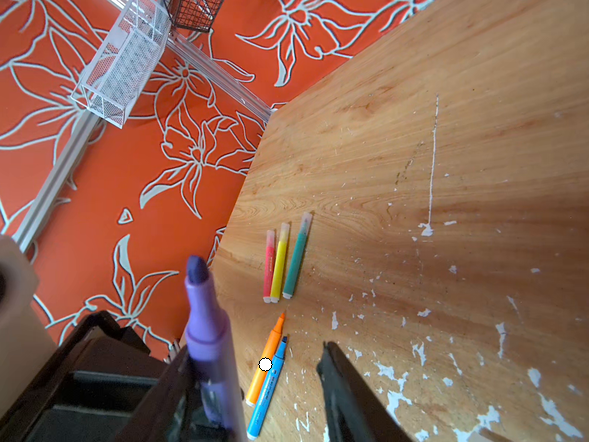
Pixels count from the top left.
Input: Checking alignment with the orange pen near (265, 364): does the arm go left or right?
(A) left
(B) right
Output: B
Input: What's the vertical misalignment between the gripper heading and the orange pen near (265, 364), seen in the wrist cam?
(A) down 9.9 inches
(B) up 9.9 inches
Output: A
